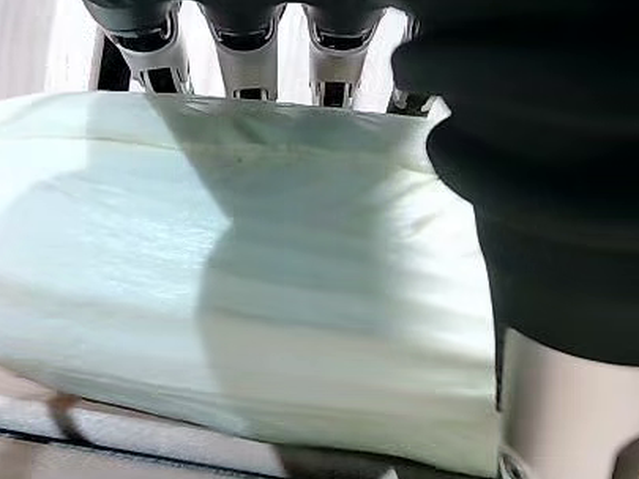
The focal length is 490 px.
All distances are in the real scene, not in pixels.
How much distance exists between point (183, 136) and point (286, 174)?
0.024m

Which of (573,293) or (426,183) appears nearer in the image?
(573,293)

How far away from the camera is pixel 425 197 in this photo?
0.095 m

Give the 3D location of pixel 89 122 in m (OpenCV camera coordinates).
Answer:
(-0.049, -0.025, 0.105)

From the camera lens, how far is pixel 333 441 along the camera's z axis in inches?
3.85

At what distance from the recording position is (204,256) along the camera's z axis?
0.093m

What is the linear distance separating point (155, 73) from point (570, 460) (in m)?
0.113

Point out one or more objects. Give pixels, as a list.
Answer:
- pale napa cabbage (190,292)

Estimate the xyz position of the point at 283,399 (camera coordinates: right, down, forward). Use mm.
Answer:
(-7, 31, 93)

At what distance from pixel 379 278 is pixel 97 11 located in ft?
0.236

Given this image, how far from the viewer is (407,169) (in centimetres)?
9.7

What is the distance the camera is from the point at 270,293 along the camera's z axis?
90 millimetres

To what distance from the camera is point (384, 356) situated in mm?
90

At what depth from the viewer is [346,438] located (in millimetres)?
97

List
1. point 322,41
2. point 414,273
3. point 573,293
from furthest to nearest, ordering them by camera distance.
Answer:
point 322,41
point 414,273
point 573,293

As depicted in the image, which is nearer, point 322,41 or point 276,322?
point 276,322

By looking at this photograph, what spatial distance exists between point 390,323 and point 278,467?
0.039 metres

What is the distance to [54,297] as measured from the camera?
0.313 ft
